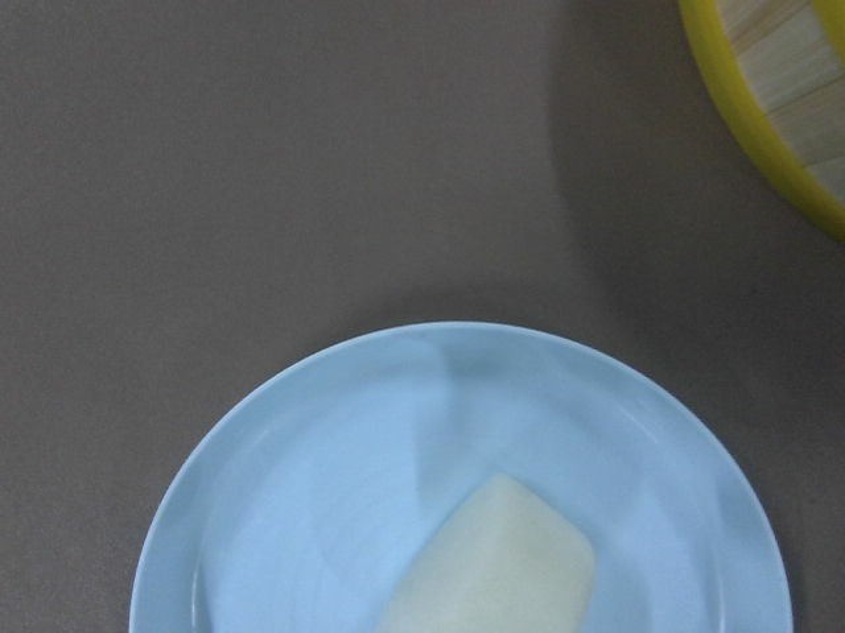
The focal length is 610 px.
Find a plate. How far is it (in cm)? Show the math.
Location: (288, 528)
Opposite edges: (176, 478), (743, 478)
Apparent span = 743 - 176 = 567 px
Physical span: about 15.4 cm
Depth = focal length * physical span / apparent span = 610 * 15.4 / 567 = 16.6 cm
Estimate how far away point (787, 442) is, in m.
0.182
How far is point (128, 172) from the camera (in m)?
0.182
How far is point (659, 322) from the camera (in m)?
0.182
